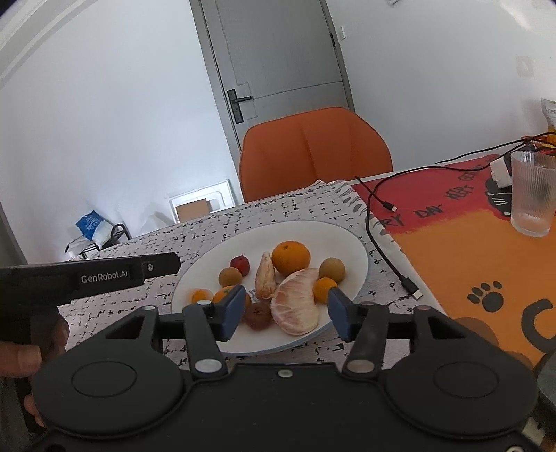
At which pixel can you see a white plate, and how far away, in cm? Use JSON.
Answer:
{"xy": [351, 243], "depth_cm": 27.0}

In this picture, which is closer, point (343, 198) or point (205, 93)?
point (343, 198)

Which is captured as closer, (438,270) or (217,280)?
(438,270)

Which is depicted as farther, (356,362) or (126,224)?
(126,224)

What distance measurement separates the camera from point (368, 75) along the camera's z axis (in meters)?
1.23

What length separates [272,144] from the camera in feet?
2.53

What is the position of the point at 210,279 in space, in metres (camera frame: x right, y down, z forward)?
(-0.091, 0.060, 0.300)

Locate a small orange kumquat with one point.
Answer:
(325,289)

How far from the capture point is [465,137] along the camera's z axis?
0.68m

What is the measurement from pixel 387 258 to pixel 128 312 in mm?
348

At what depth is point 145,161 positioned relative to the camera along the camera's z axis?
64.41 inches

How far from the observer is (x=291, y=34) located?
1.37 meters

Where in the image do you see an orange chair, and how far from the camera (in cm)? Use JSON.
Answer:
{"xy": [314, 153], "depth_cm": 81.3}

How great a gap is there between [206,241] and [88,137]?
1.87 metres

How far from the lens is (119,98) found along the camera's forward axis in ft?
4.59

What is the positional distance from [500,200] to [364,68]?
1262mm

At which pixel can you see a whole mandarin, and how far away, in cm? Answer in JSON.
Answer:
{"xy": [290, 257], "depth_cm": 28.0}

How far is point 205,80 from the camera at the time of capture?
145.2 centimetres

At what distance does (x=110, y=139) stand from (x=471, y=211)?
6.860 feet

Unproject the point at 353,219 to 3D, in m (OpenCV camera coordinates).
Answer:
(0.102, -0.014, 0.381)

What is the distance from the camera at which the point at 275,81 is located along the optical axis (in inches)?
59.30

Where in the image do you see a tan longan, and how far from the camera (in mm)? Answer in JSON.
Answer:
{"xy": [229, 277], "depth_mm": 290}

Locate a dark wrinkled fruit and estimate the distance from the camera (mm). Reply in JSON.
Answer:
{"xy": [257, 315], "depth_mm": 226}
